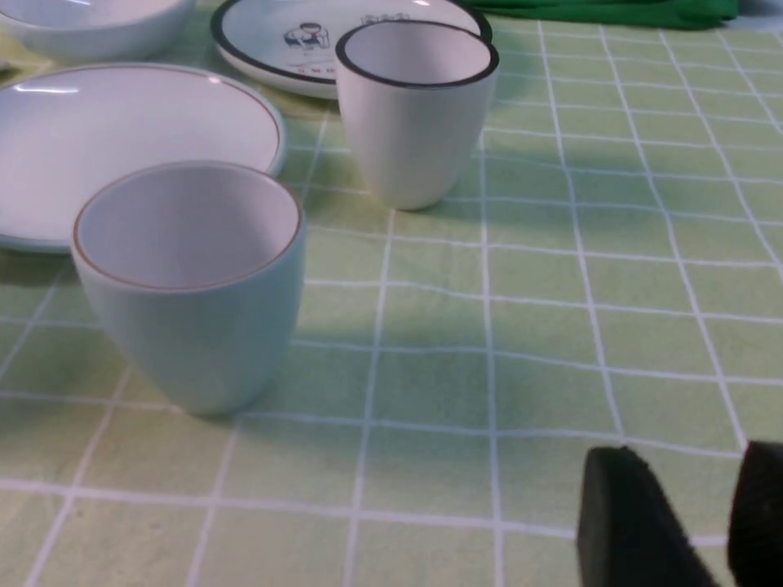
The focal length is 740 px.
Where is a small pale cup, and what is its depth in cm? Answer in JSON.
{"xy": [189, 231], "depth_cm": 28.0}
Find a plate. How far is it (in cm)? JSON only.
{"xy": [81, 125], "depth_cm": 41.4}
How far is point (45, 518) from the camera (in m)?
0.25
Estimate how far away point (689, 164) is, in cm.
43.9
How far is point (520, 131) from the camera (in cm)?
45.6
